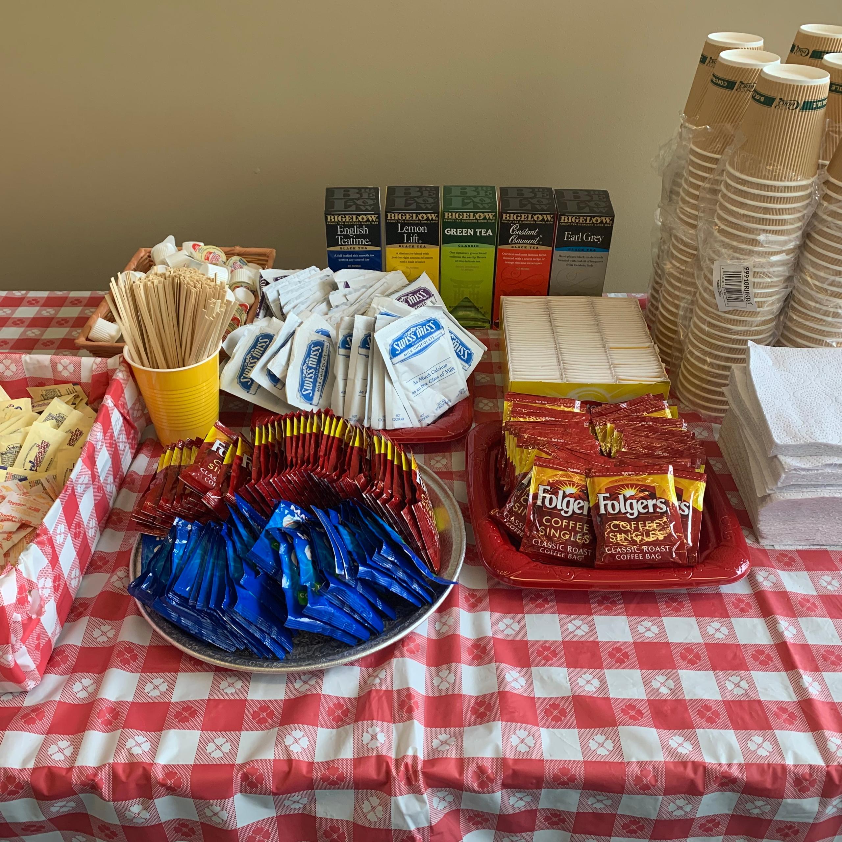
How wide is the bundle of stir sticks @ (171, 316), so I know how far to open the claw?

11.7 centimeters

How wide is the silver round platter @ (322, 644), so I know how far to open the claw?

24.9 centimeters

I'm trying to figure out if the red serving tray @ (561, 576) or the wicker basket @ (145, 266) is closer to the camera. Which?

the red serving tray

